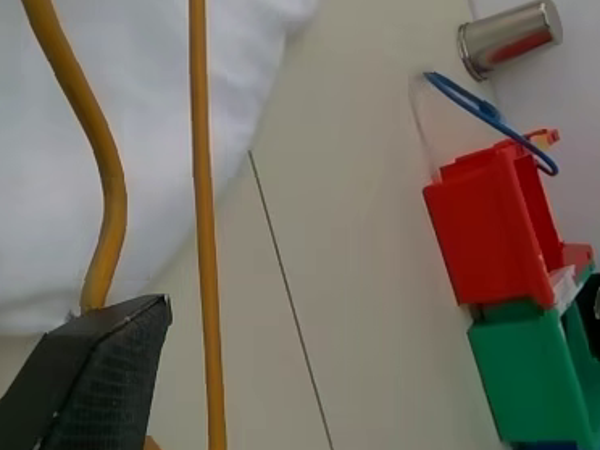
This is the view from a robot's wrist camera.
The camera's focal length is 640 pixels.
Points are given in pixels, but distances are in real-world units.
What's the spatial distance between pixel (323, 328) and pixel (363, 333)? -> 4.2 cm
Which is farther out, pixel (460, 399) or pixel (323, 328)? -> pixel (460, 399)
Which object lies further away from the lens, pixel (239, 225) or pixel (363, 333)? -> pixel (363, 333)
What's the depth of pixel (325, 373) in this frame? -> 37.0 cm
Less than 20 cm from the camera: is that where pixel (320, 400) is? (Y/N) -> N
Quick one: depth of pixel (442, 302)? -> 50.3 cm
